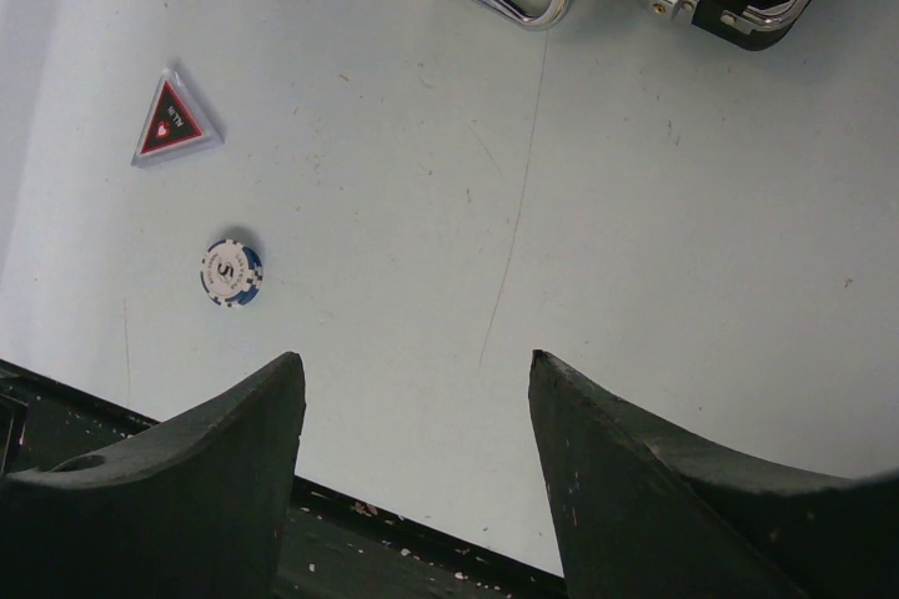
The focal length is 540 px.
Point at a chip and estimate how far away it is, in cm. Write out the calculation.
Location: (231, 265)
Endpoints: (232, 240), (232, 306)
Size in the image = 306 − 240 = 66 px
Physical size ≈ 4.2 cm
Distance = focal length × physical size / size in the image = 540 × 4.2 / 66 = 34.4 cm
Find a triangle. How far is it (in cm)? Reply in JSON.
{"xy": [180, 131], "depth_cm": 35.8}
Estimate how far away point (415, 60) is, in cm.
31.3
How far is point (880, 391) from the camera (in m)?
0.232
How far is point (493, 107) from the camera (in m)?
0.296
